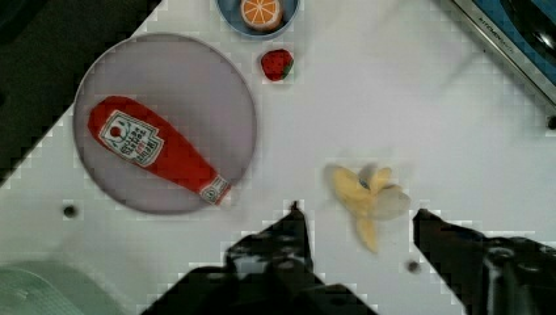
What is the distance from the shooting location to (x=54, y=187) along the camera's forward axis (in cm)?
57.7

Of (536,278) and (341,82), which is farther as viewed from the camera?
(341,82)

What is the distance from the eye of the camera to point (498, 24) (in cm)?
54.8

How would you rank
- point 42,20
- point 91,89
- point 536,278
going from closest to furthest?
1. point 536,278
2. point 91,89
3. point 42,20

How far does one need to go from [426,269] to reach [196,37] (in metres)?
0.467

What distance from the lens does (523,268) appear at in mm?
112

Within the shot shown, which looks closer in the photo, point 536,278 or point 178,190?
point 536,278

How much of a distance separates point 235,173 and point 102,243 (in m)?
0.212

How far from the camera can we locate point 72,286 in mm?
574

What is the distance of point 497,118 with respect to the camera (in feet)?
1.921

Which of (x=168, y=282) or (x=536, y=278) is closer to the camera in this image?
(x=536, y=278)

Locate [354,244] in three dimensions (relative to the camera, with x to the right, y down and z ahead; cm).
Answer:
(10.1, 13.1, 57.9)

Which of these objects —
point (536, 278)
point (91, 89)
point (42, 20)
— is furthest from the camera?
point (42, 20)

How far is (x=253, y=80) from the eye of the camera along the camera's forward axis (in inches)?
22.79

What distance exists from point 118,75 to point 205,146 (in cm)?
15.4

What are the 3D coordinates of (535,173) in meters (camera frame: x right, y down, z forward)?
(0.363, 0.030, 0.586)

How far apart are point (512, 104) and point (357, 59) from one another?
0.764 ft

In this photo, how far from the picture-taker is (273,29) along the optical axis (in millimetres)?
578

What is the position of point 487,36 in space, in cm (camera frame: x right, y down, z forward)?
(28.3, -16.3, 56.6)

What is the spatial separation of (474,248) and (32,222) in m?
0.616

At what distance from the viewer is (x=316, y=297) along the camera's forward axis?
0.085 m

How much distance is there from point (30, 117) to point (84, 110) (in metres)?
0.960

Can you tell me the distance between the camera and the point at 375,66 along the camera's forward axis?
1.909 ft
